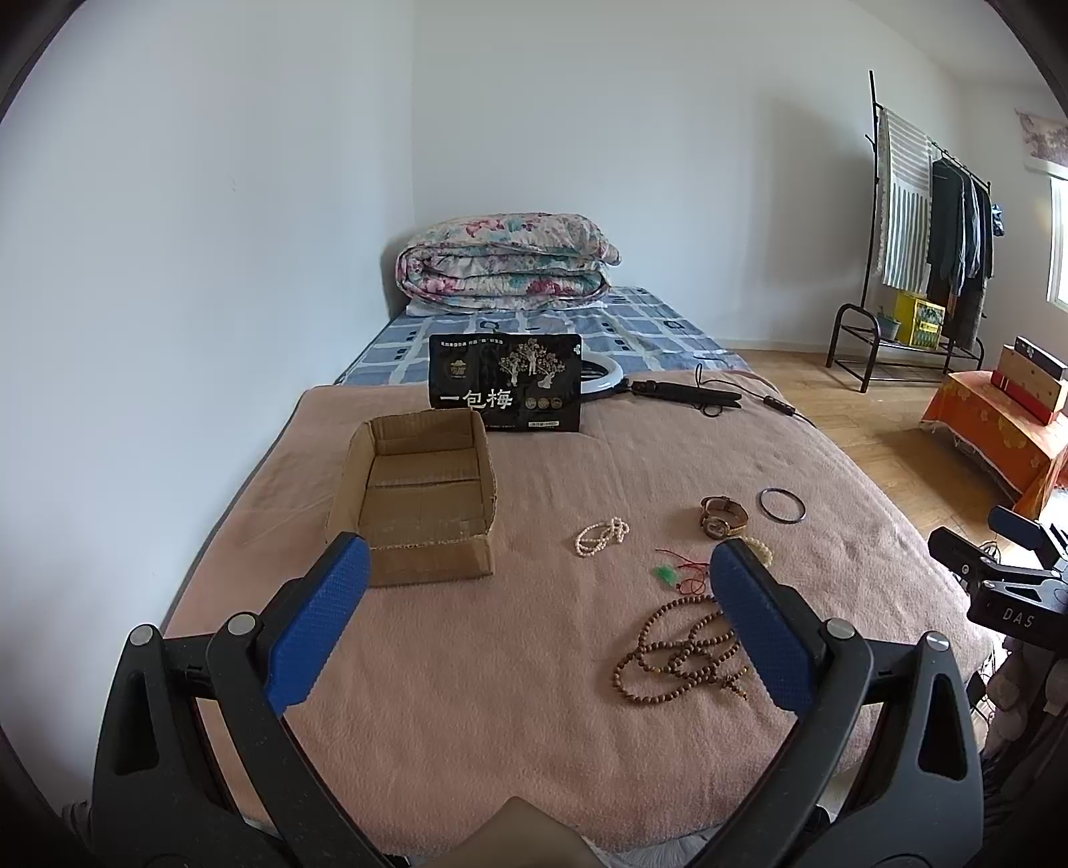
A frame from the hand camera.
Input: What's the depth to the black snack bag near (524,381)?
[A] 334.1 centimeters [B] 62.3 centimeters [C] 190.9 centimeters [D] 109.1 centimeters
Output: B
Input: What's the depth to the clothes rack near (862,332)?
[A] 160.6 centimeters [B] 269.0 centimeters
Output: A
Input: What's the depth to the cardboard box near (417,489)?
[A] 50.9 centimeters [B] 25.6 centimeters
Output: A
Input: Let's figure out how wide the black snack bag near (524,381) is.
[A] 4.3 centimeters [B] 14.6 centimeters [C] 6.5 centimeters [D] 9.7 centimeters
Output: B
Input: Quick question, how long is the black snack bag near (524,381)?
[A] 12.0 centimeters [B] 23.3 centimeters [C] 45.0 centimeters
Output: B
